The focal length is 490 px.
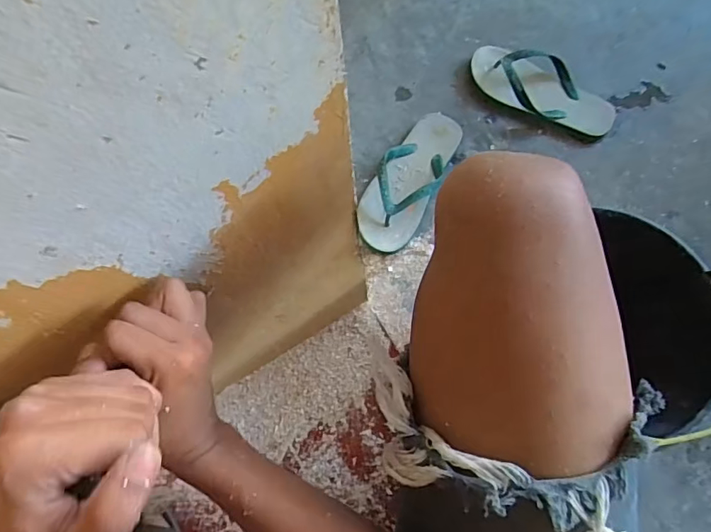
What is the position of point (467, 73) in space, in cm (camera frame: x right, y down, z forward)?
(21.0, -36.1, 92.6)

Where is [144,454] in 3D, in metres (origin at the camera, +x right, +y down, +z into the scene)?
(-0.090, 0.080, 0.211)

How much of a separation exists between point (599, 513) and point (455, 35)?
0.908 metres

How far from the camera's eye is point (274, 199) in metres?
0.352

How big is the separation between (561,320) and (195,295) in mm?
246

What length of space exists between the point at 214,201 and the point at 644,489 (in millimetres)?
699

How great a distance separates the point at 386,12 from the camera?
98.6cm

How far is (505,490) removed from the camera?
0.267 metres

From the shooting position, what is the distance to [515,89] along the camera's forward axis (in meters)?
0.848

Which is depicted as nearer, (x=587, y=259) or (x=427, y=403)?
(x=587, y=259)

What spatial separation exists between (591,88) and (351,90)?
0.437 meters

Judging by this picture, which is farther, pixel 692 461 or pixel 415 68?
pixel 415 68

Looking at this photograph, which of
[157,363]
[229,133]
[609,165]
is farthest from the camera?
[609,165]

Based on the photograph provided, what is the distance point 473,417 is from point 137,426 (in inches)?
7.31

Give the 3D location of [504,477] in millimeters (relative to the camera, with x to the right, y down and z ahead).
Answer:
(81, 115, 268)

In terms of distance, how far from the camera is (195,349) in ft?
1.053

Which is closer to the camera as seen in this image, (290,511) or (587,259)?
(587,259)

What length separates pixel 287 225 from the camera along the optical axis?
397 millimetres

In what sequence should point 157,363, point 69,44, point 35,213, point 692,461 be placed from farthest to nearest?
point 692,461
point 157,363
point 35,213
point 69,44

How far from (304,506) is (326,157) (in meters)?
0.238

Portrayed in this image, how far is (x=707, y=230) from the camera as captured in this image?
81.7 cm

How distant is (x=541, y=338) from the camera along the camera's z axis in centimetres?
27.3

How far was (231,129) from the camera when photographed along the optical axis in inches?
10.45
